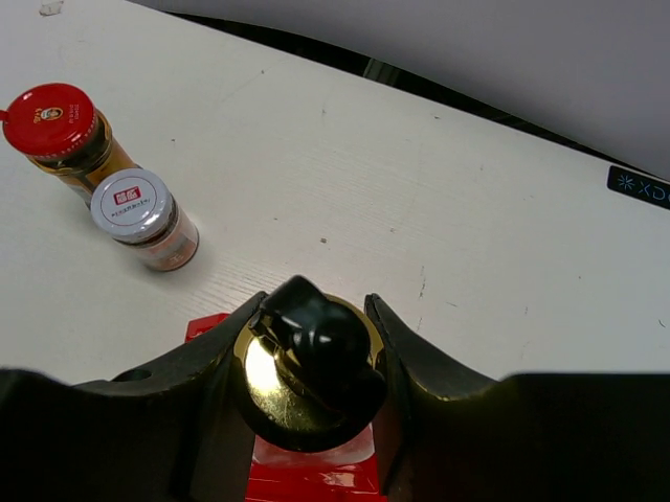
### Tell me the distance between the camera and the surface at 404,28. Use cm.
About 46.6 centimeters

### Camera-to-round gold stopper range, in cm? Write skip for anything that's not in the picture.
About 9.1 centimeters

